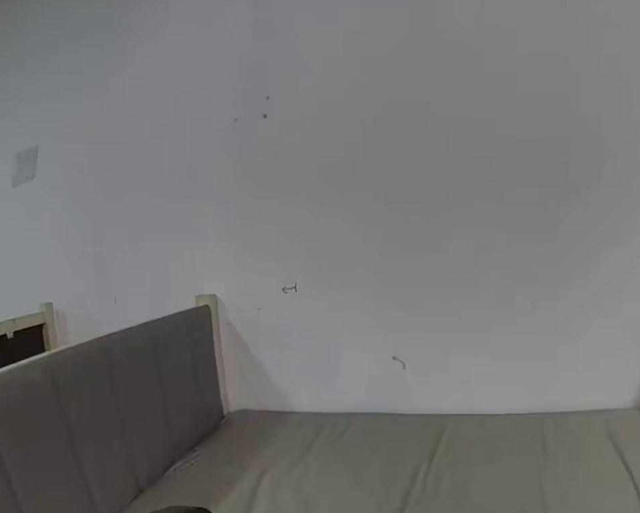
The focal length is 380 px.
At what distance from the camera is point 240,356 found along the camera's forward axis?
4.051ft

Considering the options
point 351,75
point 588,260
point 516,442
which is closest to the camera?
point 516,442

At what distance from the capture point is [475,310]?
1.042 meters

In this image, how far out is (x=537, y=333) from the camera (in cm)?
99.0

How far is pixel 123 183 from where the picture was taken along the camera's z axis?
1349 millimetres

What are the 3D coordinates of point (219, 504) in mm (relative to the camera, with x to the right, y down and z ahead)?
(-239, 488, 680)

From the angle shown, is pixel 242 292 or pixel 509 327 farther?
pixel 242 292

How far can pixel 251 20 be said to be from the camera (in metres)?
1.210

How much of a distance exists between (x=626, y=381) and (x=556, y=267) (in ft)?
1.528

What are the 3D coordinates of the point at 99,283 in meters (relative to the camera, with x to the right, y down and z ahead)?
(-0.875, 0.062, 1.395)

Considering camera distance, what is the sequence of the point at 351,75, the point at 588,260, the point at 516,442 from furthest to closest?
1. the point at 351,75
2. the point at 588,260
3. the point at 516,442

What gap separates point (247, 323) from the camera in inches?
48.19

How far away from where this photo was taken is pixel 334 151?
114.4 centimetres

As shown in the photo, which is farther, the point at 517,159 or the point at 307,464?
the point at 517,159

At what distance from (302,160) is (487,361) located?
825 millimetres

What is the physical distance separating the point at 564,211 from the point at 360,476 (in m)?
0.923

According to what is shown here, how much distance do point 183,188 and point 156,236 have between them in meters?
0.189

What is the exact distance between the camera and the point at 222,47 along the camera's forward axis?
1.237 m

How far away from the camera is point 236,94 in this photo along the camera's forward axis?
48.15 inches

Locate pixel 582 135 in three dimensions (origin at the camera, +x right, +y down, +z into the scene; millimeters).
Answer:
(749, -407, 944)

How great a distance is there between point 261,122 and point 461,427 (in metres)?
1.104

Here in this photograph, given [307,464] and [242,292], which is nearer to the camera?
[307,464]

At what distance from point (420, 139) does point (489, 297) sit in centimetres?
50.8
